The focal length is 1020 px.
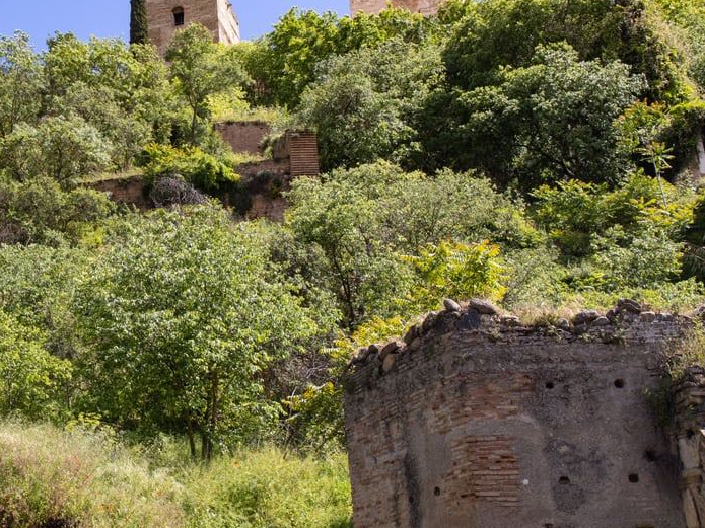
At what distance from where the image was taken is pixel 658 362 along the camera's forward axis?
32.2 feet

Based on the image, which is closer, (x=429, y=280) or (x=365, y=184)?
(x=429, y=280)

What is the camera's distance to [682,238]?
25562mm

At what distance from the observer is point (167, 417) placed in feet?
60.3

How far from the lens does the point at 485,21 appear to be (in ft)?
123

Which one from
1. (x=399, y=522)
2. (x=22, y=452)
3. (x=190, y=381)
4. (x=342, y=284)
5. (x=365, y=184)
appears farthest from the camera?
(x=365, y=184)

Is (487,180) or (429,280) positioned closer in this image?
(429,280)

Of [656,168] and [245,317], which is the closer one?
[245,317]

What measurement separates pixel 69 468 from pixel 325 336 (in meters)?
9.29

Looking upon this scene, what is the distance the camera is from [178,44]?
49320 mm

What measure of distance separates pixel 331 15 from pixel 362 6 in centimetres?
1267

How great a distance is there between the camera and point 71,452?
552 inches

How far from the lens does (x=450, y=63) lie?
38087mm

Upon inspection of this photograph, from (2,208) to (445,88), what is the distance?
1569 centimetres

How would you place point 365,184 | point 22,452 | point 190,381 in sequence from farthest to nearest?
point 365,184
point 190,381
point 22,452

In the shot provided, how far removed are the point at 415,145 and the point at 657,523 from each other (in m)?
25.0

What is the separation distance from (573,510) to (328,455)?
7941 millimetres

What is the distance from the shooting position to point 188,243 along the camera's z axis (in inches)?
779

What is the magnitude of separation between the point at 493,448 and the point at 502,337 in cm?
103

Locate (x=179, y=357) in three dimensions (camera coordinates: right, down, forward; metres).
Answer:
(-3.06, 1.65, 17.78)

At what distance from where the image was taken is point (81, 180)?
3297 centimetres

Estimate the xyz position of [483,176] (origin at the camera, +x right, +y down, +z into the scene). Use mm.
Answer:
(3688, -2524, 30177)

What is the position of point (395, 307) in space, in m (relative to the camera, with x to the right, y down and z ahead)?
(0.81, 0.86, 20.68)
